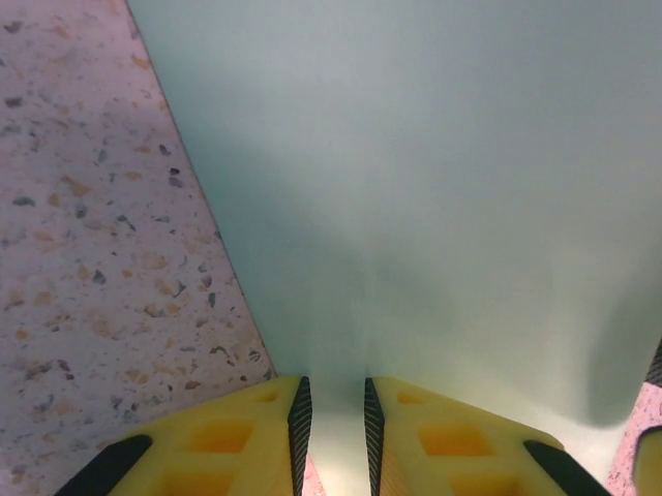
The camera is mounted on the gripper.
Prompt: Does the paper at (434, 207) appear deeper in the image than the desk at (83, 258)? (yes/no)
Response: yes

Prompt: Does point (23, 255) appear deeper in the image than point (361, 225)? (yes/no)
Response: no

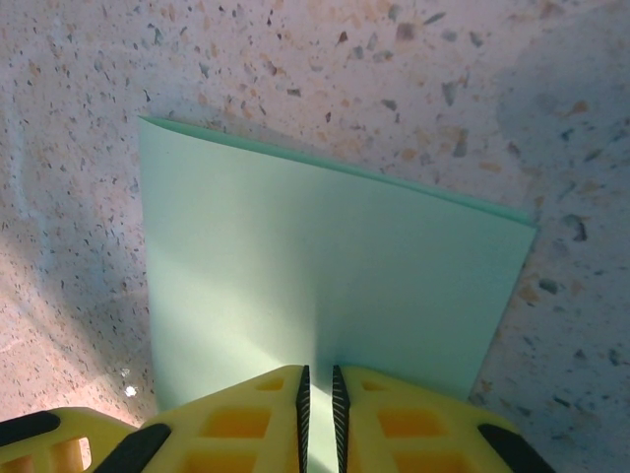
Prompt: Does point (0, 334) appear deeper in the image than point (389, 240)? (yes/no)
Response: yes

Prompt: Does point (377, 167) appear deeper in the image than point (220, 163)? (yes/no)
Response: no

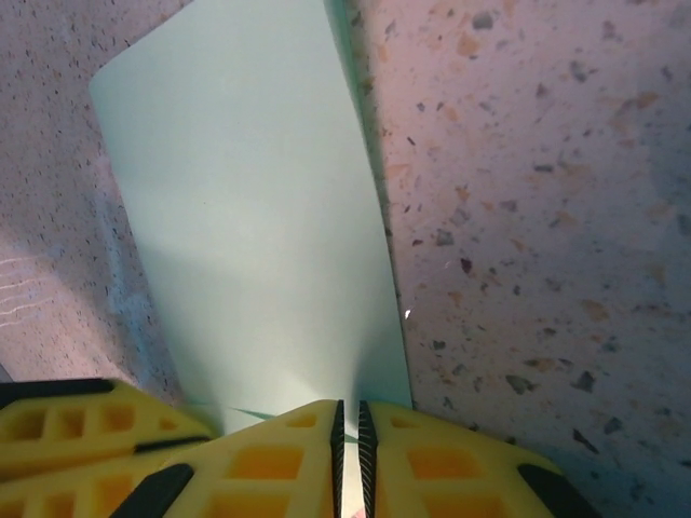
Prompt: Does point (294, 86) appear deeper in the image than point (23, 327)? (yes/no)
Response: no

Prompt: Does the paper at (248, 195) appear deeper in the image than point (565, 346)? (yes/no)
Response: yes

